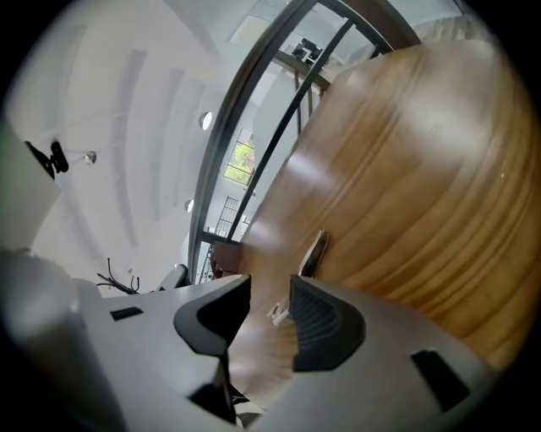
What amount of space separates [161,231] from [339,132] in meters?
6.359

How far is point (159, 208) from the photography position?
4058 millimetres

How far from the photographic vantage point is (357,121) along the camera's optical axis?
16.1 cm

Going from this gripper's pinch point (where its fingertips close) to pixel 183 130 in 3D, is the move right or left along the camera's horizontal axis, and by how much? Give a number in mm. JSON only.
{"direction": "left", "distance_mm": 3062}

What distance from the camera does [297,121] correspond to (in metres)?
1.633

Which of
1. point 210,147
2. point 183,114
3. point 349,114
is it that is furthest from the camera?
point 183,114

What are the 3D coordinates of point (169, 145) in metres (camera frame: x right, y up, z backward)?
(-3.336, 2.242, -3.256)

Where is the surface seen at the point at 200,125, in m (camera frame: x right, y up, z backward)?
(-1.896, 2.392, -2.796)

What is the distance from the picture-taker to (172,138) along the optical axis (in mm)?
3192

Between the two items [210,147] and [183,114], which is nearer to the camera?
[210,147]

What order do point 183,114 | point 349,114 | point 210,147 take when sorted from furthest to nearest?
point 183,114
point 210,147
point 349,114

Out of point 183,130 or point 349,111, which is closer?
point 349,111

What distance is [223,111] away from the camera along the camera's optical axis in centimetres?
38.2

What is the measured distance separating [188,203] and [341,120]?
5407mm

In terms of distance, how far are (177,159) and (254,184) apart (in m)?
5.232

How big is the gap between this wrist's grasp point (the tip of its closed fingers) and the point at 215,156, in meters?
0.526

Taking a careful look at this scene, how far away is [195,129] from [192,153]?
105.2 cm

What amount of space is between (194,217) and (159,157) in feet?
14.134

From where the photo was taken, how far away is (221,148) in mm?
471

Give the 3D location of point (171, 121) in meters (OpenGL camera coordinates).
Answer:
(-2.982, 2.747, -2.741)

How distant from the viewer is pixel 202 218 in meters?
0.669

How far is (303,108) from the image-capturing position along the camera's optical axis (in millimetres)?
1521

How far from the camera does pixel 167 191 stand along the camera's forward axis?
13.990 feet

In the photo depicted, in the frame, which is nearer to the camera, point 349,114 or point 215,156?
point 349,114

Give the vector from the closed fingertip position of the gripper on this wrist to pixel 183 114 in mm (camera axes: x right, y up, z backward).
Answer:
(-2819, 3283, -2933)

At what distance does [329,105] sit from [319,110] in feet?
0.162
